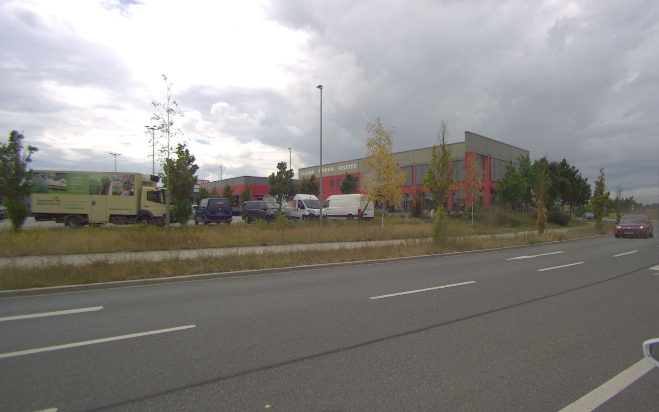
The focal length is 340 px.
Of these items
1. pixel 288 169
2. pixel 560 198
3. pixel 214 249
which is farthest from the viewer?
pixel 560 198

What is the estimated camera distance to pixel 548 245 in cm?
1631

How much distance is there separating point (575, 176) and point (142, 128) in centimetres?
5812

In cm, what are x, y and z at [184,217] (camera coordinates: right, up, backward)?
(-921, -51, -2104)

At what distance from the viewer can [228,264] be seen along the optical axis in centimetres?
930

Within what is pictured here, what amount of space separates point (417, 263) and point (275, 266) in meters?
4.27

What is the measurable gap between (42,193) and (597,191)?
4625 centimetres

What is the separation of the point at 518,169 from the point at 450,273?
3572cm

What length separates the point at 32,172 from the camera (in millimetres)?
20568

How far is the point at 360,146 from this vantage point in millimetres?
22469

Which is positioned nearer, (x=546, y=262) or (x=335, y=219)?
(x=546, y=262)

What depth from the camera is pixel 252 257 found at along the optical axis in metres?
10.7

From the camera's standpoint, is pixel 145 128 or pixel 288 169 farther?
pixel 288 169

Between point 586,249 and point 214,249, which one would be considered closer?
point 214,249

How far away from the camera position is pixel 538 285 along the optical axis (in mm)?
6962

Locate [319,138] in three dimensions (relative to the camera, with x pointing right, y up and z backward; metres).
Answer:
(-0.99, 5.28, -26.72)

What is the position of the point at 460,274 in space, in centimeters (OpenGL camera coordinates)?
(310, -154, -817)

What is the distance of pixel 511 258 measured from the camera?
11392 mm

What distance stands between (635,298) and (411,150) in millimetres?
55157

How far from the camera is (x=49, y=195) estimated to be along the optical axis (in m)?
20.6

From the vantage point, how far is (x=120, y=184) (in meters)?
20.8

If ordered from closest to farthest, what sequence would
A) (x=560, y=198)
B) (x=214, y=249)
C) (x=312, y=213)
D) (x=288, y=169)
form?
(x=214, y=249) → (x=288, y=169) → (x=312, y=213) → (x=560, y=198)

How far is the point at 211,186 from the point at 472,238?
6560cm
